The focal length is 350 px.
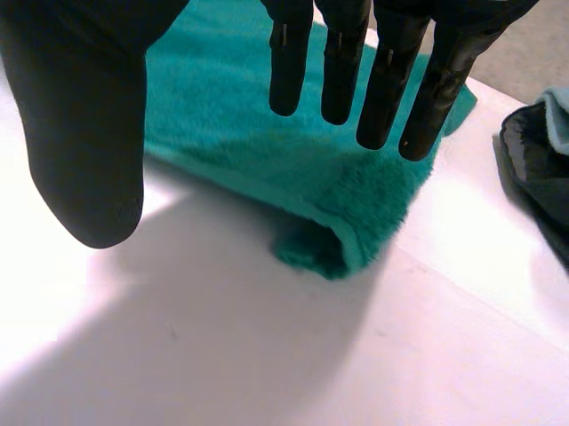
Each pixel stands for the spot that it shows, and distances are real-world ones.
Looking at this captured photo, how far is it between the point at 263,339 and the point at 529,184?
0.726 feet

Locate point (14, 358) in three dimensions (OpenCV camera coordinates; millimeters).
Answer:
(-69, 38, 90)

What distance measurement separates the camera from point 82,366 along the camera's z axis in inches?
3.64

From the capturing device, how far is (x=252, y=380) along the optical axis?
0.339ft

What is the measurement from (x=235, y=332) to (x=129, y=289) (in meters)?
0.037

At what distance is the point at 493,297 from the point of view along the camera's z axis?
0.546 feet

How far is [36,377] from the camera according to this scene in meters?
0.088

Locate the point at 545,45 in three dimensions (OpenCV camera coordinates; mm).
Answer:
(397, -248, 522)

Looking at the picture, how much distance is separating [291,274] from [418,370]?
0.057 metres

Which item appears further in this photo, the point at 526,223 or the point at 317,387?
the point at 526,223

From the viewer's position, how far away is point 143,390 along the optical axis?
93 millimetres

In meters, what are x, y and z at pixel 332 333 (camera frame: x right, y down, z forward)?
(0.018, 0.044, 0.124)

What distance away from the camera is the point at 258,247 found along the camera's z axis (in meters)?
0.142

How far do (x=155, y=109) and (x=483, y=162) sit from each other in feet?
0.846

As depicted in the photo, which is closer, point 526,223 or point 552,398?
point 552,398

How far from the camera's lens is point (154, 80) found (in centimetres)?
21.3

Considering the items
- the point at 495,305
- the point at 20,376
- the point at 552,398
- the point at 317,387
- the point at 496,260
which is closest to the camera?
the point at 20,376

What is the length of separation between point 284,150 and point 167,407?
0.140 metres

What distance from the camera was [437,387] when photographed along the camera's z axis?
12.1 cm

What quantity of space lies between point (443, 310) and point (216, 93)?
0.574 ft

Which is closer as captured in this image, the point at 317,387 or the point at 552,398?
the point at 317,387

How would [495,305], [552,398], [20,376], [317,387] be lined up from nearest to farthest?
[20,376] < [317,387] < [552,398] < [495,305]

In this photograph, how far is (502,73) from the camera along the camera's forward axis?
563 millimetres
